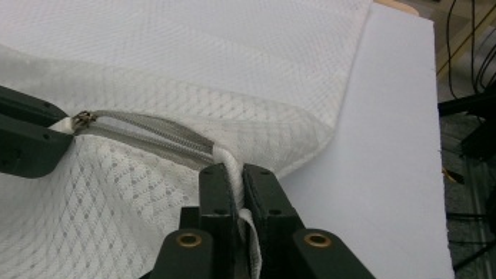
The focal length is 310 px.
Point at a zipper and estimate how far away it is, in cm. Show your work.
Pixel: (153, 133)
Opposite edges: (140, 148), (149, 116)
Apparent span = √((149 - 140)² + (148 - 116)²) = 33 px
True span ≈ 1.3 cm
Distance from the camera = focal length · true span / apparent span = 310 · 1.3 / 33 = 12.2 cm
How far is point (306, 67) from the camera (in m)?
0.273
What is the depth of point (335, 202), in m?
0.189
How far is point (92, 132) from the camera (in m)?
0.124
